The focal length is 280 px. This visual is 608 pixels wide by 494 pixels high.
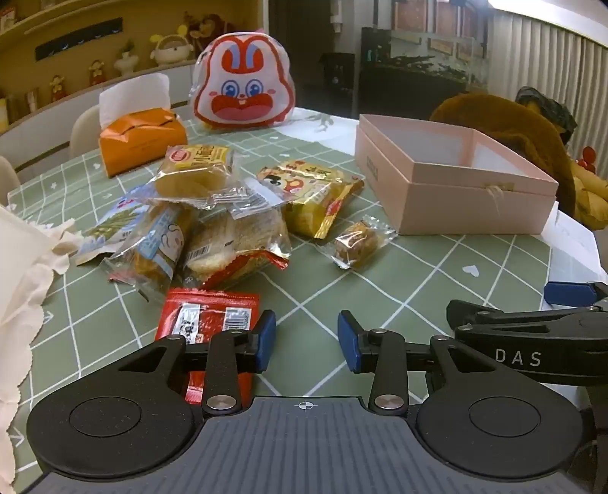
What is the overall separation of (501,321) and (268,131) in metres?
0.500

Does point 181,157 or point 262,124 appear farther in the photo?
point 262,124

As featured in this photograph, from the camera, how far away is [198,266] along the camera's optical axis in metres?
0.179

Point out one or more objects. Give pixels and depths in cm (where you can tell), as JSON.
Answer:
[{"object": "green checked tablecloth", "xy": [418, 281], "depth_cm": 19.4}, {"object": "orange tissue box", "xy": [141, 141], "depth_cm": 37.7}, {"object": "rabbit-face bag", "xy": [243, 80], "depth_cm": 46.4}, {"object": "yellow packet", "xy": [315, 194], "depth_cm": 23.8}, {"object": "small clear-wrapped snack", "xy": [355, 239]}, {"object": "red packet", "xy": [205, 315], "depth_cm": 15.5}]

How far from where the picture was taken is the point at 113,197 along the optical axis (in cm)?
31.1

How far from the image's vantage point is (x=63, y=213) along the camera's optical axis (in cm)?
28.6

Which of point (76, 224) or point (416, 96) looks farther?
point (416, 96)

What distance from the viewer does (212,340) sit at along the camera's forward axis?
0.297 feet

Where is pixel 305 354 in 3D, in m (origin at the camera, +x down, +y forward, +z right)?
(0.057, 0.151, 0.001)

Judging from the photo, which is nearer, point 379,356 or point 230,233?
point 379,356

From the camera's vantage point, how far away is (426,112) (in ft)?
5.642

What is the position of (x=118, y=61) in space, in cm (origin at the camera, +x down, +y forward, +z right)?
(-92.4, 92.4, -90.5)

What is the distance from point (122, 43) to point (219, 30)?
0.541m

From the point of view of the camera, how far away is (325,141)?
44.9 cm

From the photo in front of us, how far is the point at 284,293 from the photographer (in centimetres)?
18.8

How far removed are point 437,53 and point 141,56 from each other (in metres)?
1.935

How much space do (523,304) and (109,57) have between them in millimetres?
1653

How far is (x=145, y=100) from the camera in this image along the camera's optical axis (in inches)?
14.89
